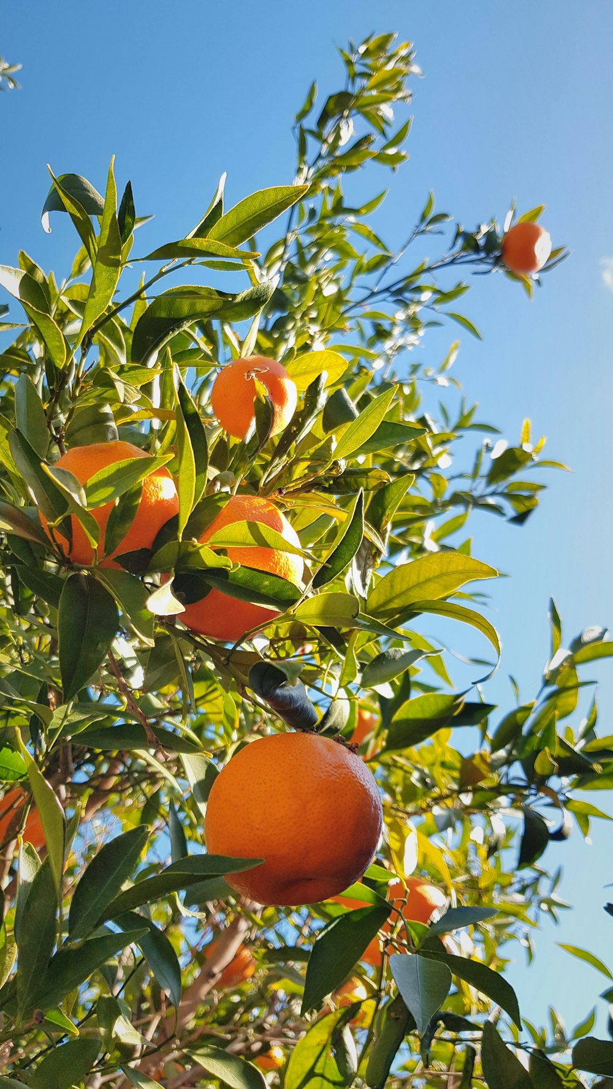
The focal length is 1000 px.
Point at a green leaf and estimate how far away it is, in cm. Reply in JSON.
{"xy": [36, 938], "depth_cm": 43.8}
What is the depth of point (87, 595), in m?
0.465
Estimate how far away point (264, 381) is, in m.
0.591
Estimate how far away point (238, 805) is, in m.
0.490
